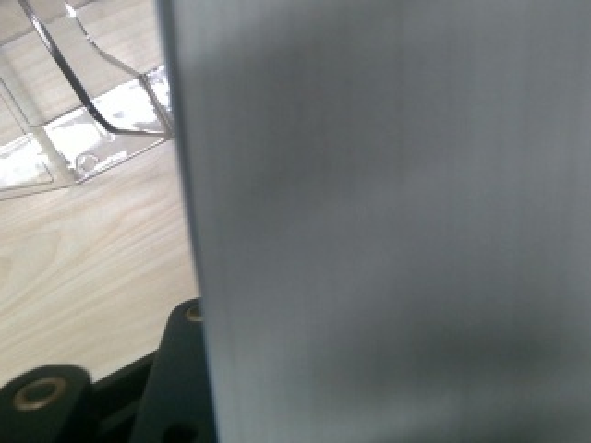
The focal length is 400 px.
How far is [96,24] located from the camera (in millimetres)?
268

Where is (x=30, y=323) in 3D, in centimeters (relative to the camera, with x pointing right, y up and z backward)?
(-19.8, -7.7, -29.9)

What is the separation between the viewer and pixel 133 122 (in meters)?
0.282

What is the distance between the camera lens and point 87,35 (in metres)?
0.268

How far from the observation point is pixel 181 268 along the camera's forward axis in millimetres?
304

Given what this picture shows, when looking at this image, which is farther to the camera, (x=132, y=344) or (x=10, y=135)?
(x=132, y=344)

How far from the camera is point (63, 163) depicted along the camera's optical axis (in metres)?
0.281

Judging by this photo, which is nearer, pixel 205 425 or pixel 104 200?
pixel 205 425

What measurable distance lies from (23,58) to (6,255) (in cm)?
13.8

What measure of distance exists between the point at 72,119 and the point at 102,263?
10.4 cm

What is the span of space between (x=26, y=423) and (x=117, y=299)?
0.263 meters

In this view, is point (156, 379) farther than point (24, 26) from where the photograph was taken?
No

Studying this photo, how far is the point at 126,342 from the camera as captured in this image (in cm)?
31.0

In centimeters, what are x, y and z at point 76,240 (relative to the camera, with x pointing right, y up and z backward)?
(-15.9, -1.4, -29.1)

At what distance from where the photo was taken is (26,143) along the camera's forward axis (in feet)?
0.904

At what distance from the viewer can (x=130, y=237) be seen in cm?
29.5

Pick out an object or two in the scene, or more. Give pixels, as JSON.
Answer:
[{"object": "clear stand", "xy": [56, 130]}, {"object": "blurred white pages", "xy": [425, 222]}]

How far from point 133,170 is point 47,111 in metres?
0.068
